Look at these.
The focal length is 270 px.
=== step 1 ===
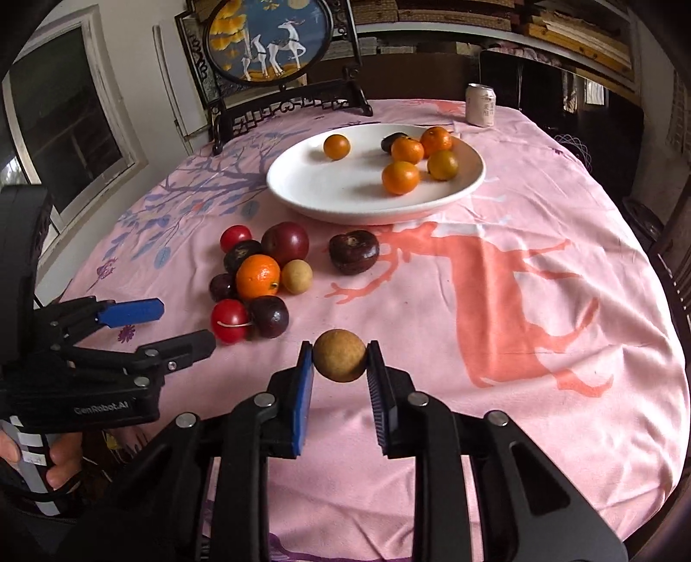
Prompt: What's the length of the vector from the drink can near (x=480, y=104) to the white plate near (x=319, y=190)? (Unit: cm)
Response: approx. 40.3 cm

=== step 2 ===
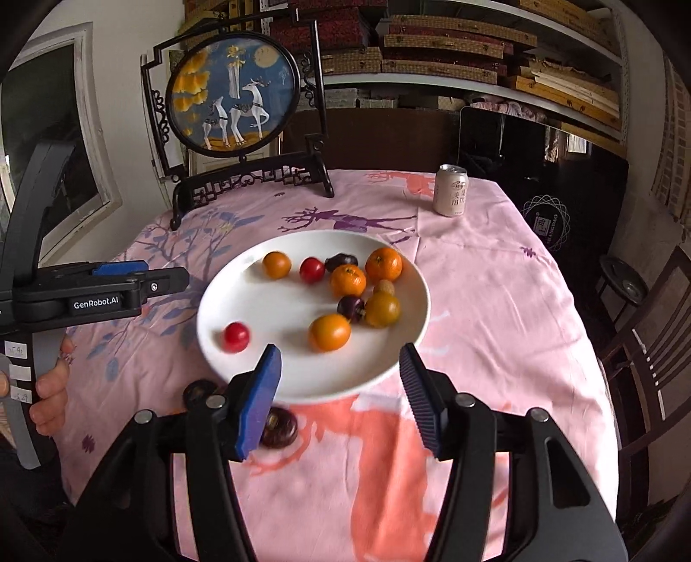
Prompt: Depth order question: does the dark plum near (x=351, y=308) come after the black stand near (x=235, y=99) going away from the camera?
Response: no

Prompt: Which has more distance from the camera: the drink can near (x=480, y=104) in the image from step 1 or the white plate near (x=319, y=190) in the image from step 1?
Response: the drink can

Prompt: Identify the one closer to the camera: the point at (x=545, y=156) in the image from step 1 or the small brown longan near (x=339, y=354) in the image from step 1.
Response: the small brown longan near (x=339, y=354) in the image from step 1

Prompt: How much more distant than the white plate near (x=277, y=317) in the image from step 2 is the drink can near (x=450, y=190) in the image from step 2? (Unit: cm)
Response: approx. 14.0 cm

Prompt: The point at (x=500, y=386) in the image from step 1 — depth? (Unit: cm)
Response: approx. 12.3 cm

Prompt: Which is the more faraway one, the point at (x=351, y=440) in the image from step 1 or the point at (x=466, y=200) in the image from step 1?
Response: the point at (x=466, y=200) in the image from step 1

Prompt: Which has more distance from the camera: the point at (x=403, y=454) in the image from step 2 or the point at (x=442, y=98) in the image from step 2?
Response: the point at (x=442, y=98) in the image from step 2

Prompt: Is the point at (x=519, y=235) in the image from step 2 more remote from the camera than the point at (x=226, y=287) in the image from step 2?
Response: yes

